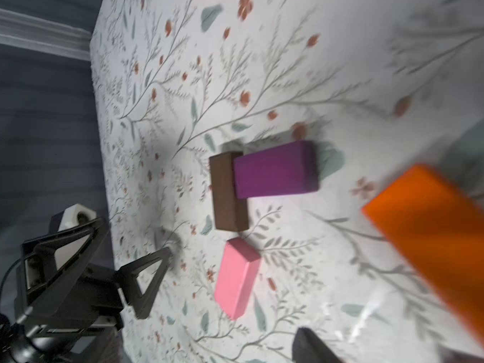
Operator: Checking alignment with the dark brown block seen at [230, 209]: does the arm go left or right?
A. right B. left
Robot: A
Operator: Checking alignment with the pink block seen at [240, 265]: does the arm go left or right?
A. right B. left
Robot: A
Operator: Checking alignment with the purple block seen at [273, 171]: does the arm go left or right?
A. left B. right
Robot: B
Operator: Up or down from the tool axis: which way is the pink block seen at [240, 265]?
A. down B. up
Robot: A
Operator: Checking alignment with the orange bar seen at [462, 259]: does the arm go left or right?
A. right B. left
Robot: A
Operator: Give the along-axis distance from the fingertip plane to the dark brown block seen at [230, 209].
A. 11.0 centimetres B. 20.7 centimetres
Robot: A
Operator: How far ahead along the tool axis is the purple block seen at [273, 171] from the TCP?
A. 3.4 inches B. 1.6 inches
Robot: A
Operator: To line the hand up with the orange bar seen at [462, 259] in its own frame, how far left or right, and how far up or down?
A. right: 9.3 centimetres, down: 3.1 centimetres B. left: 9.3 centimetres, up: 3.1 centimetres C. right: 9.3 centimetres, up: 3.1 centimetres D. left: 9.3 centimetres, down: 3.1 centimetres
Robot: C
